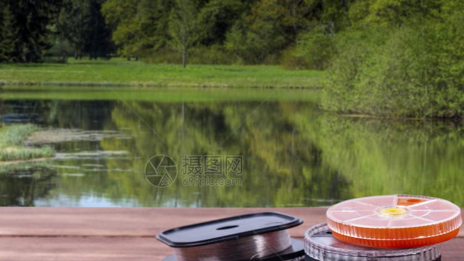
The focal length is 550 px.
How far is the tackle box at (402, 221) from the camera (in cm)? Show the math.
Edge pixels: (326, 221), (461, 221)
Physical size ≈ 8.4 cm
Size in the image = 461 - 326 = 135 px
Depth = focal length · physical size / size in the image = 550 · 8.4 / 135 = 34.2 cm
